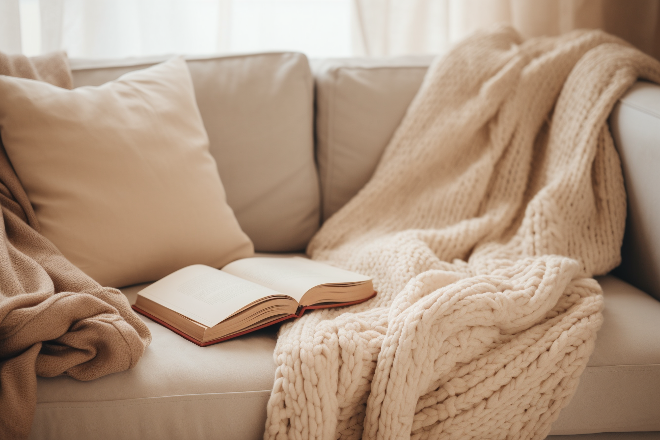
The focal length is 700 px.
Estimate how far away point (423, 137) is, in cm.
105.2
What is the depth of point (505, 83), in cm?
103.0
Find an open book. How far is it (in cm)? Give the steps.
Pixel: (247, 296)
Opposite edges: (134, 308), (370, 280)
Span in the image = sqrt((370 - 134)^2 + (308 - 280)^2) = 238 px
Real span: about 28.0 cm
Distance = focal length * real span / span in the image = 700 * 28.0 / 238 = 82.4 cm
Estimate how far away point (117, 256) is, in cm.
86.3
